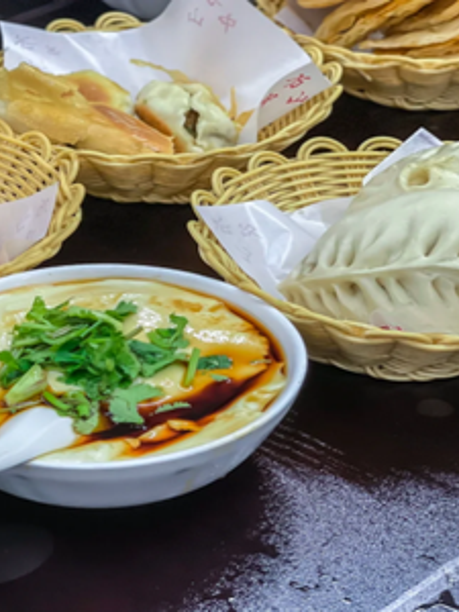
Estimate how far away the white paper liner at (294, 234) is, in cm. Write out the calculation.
Opposite edges: (260, 288), (423, 126)
True size: about 11.3 cm
Apparent size = sqrt((423 - 260)^2 + (288 - 126)^2) = 230 px
Focal length: about 1590 px
Depth = focal length * true size / apparent size = 1590 * 11.3 / 230 = 78.1 cm
